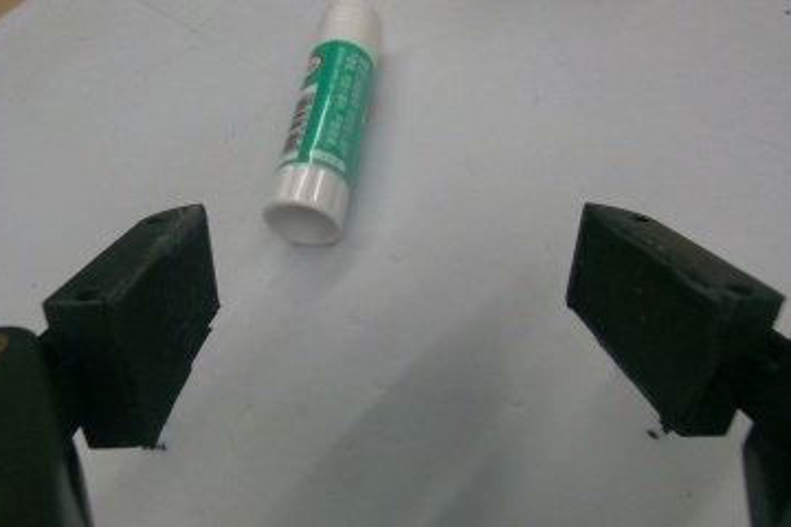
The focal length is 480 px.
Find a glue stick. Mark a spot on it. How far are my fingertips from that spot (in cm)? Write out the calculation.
Where the fingertips would meet: at (390, 243), depth ≈ 10.8 cm
Glue stick: at (326, 126), depth ≈ 15.3 cm
Ahead = object depth - fingertip depth = 15.3 - 10.8 = 4.5 cm
Right of the fingertips ≈ -1.9 cm
Down from the fingertips ≈ -4.0 cm
Straight-line distance = √(ahead² + right² + down²) = √(4.5² + (-1.9)² + (-4.0)²) = 6.3 cm
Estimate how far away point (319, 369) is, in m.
0.139
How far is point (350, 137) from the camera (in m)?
0.157
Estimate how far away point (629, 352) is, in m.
0.086
